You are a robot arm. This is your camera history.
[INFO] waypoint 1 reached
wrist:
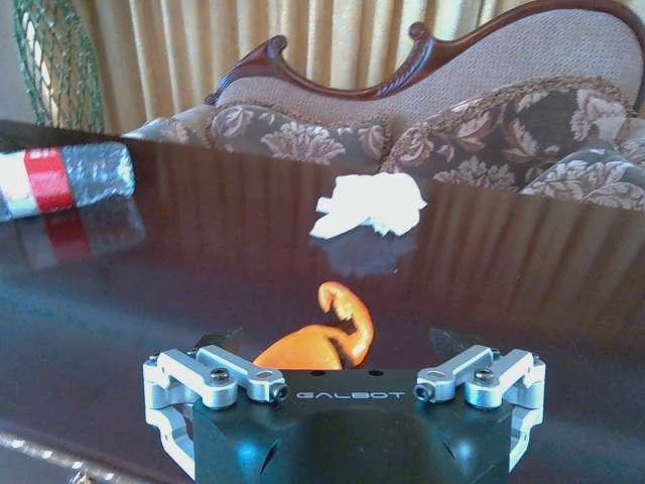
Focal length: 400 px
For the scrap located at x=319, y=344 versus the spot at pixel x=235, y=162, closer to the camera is the scrap located at x=319, y=344.
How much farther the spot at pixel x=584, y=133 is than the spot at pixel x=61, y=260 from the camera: 867 mm.
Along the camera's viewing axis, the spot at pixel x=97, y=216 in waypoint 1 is 403 mm out.
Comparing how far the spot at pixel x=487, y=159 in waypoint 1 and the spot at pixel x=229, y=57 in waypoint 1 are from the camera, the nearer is the spot at pixel x=487, y=159 in waypoint 1.
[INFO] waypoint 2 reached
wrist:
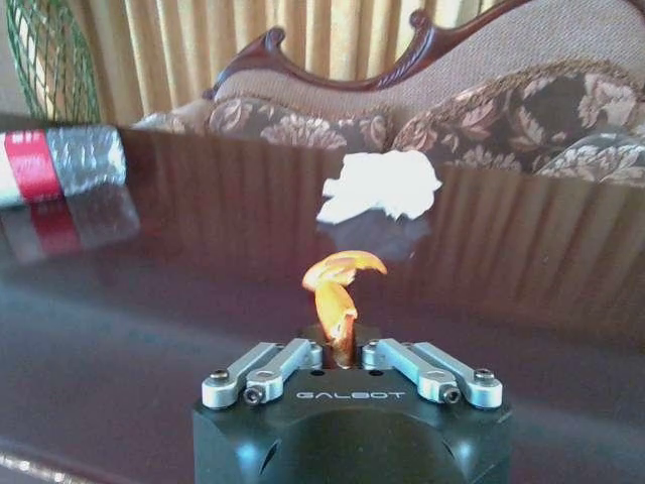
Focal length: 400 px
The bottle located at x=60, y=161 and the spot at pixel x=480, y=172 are 446 mm apart.
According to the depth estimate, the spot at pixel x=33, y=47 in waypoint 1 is 1751 mm from the camera.
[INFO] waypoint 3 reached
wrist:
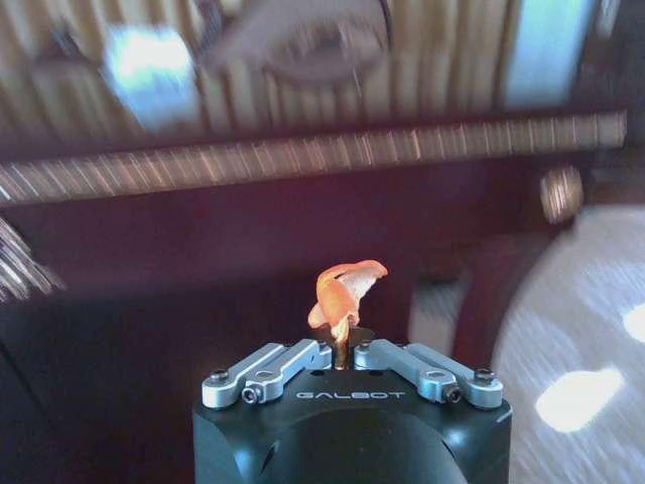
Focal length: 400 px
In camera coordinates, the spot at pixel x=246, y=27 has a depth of 1446 mm.
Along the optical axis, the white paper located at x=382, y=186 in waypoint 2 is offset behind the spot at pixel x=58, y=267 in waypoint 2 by 64 mm.
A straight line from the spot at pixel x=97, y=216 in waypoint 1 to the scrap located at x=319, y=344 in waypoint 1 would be 291 mm long.
